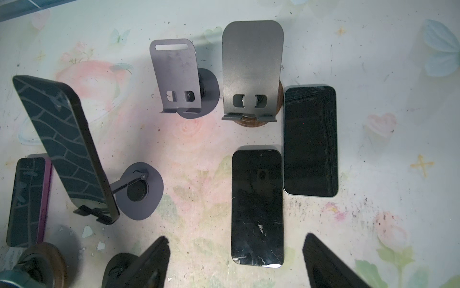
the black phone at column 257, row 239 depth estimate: 22 centimeters
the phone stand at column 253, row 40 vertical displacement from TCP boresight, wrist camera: 11 centimeters up
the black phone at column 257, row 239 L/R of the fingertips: right
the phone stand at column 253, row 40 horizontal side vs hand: right
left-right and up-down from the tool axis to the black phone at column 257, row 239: 3 centimeters right / 12 centimeters down
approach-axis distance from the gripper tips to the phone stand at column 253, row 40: 15 centimeters
